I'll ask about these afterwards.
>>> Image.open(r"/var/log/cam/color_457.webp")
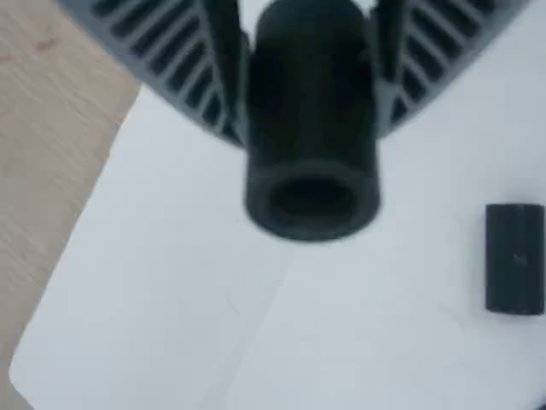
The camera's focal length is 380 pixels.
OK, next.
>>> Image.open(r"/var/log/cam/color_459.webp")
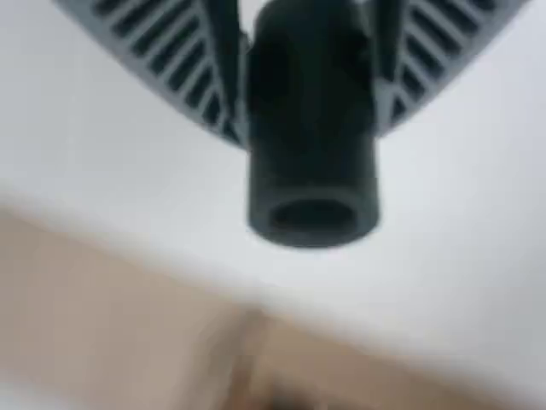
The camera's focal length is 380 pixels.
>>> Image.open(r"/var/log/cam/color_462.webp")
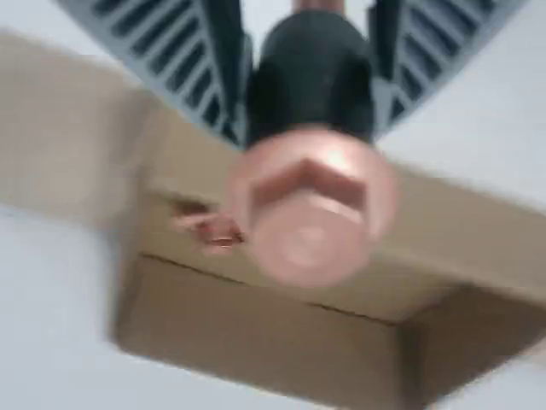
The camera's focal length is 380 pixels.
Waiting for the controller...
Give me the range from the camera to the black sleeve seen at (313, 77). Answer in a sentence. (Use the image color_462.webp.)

The black sleeve seen at (313, 77) sits about 103 millimeters away.

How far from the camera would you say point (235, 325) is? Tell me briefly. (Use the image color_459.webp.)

Looks like 262 millimeters.

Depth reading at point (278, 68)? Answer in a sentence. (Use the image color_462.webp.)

Its depth is about 109 millimeters.

